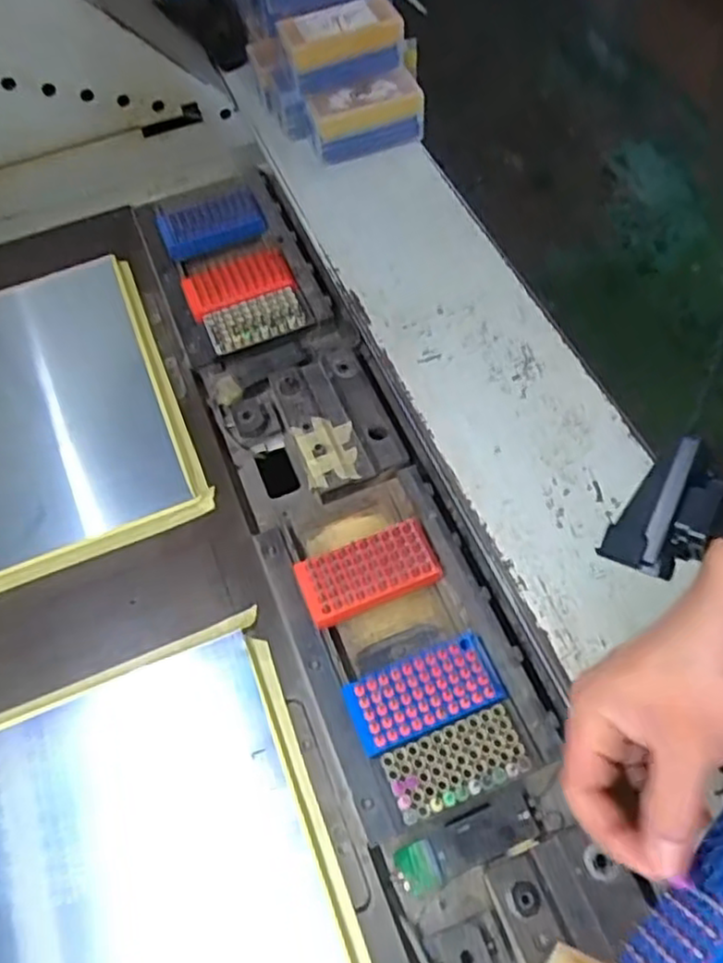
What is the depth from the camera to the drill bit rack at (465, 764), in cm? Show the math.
Opposite edges: (392, 794), (520, 736)
Actual size across the view: about 10.3 cm
Apparent size = sqrt((520 - 392)^2 + (794 - 736)^2) = 141 px
Focal length: about 710 px
Depth = focal length * actual size / apparent size = 710 * 10.3 / 141 = 51.9 cm
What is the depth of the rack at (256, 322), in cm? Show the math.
Opposite edges: (208, 337), (303, 304)
Actual size across the view: about 10.4 cm
Apparent size = sqrt((303 - 208)^2 + (337 - 304)^2) = 101 px
Depth = focal length * actual size / apparent size = 710 * 10.4 / 101 = 73.1 cm
